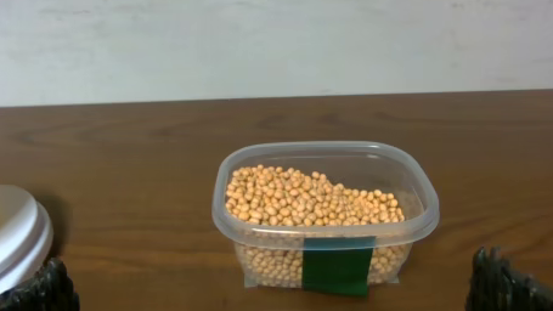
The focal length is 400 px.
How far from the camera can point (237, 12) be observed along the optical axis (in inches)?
21.18

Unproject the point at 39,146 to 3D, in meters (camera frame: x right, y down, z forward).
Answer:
(-0.310, -0.012, 0.503)

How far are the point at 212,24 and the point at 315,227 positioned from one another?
39.0 centimetres

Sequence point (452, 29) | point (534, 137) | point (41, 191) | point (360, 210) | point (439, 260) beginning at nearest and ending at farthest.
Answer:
1. point (360, 210)
2. point (439, 260)
3. point (41, 191)
4. point (534, 137)
5. point (452, 29)

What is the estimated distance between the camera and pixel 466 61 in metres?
0.59

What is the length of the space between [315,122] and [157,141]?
0.21 metres

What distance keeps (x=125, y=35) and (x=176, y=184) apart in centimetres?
25.7

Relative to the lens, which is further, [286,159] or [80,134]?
[80,134]

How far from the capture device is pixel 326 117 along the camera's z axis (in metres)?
0.55

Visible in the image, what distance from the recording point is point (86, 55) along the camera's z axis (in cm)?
56.0

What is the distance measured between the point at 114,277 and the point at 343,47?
1.401 feet

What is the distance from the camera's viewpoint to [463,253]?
329 mm

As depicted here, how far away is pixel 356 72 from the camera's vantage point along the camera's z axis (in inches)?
23.34

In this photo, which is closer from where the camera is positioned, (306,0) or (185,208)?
(185,208)

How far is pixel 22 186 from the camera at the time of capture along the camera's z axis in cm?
42.5

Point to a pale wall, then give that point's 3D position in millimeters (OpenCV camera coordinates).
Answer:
[267, 16], at (-12, -191, 543)

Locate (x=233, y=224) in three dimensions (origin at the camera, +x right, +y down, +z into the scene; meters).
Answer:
(-0.028, 0.045, 0.255)

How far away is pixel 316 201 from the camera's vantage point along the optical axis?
0.970 feet

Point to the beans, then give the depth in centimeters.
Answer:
(311,197), 29.9 centimeters
